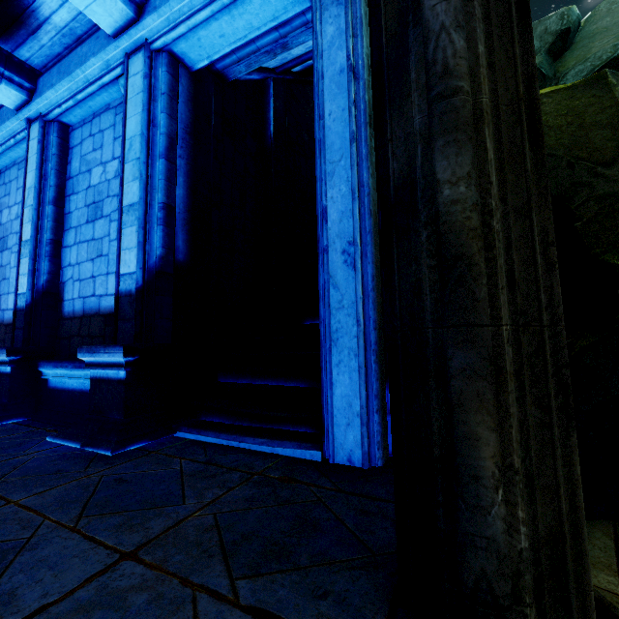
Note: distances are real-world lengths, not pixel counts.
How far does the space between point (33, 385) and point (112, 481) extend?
4.12 m

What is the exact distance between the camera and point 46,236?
227 inches

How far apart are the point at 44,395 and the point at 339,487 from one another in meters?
5.66

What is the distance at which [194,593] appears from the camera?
149cm

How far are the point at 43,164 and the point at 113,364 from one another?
187 inches

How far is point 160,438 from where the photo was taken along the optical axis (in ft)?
12.6

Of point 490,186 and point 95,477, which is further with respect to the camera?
point 95,477

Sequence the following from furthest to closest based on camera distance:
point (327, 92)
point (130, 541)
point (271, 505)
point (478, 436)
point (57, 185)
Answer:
point (57, 185) > point (327, 92) > point (271, 505) > point (130, 541) > point (478, 436)

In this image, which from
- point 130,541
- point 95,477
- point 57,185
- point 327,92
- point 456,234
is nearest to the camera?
point 456,234

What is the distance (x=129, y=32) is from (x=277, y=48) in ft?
7.11

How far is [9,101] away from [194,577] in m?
8.40

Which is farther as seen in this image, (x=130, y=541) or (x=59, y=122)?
(x=59, y=122)

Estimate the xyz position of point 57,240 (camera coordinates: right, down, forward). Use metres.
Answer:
(-4.76, -1.31, 5.85)

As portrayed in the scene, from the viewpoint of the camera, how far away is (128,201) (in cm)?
444

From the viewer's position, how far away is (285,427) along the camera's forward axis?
3.71 metres

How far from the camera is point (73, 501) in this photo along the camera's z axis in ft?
7.88

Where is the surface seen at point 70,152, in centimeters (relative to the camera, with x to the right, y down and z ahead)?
(-471, -309, 609)

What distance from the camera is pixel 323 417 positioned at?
325 cm

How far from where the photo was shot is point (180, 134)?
15.3ft

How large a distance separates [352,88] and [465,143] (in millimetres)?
2672

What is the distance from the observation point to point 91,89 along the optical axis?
5223mm

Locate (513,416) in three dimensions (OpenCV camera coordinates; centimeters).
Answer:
(75, 39, 114)
